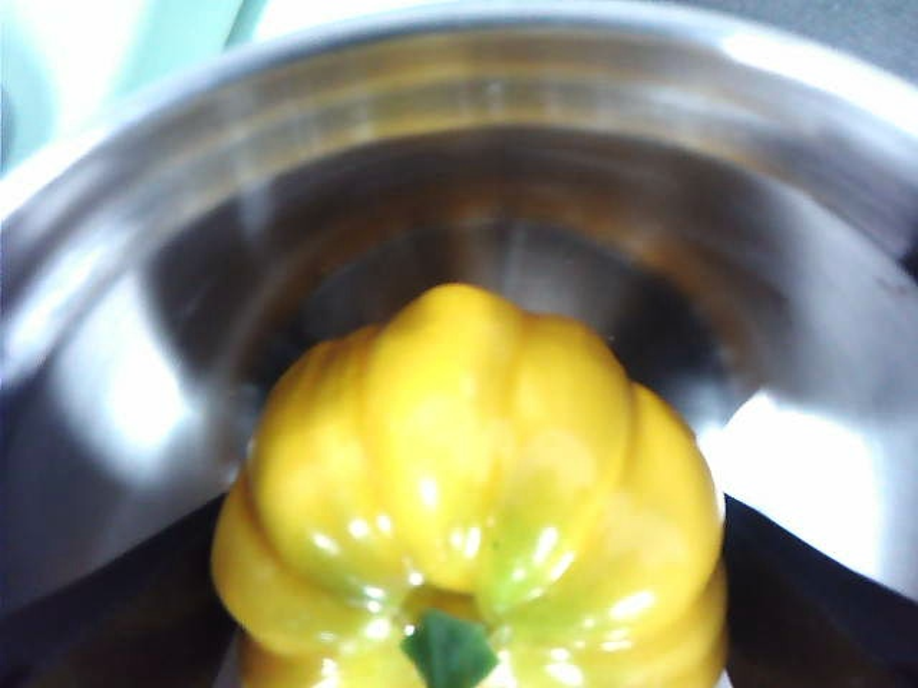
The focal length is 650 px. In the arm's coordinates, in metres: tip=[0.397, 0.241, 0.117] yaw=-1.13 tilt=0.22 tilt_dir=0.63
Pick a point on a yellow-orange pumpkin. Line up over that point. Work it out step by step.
Yellow-orange pumpkin: at (459, 432)
Going straight down, the gripper lands at: (475, 497)
Gap right in the image: about -0.001 m
Gap up in the image: about 0.027 m
Image right, in the arm's axes = (cos(yaw), sin(yaw)) = (cos(-1.13), sin(-1.13)) = (0.427, -0.904)
Image up, in the arm's axes = (-sin(yaw), cos(yaw)) = (0.904, 0.427)
Move = gap right * image right + gap up * image up = -0.001 * (0.427, -0.904) + 0.027 * (0.904, 0.427) = (0.024, 0.012) m
New position = tip + move = (0.397, 0.241) + (0.024, 0.012) = (0.421, 0.253) m
Length of the move = sqrt(0.024^2 + 0.012^2) = 0.027 m
Lined up before moving (within 0.02 m)? 0.027 >= 0.02, so no
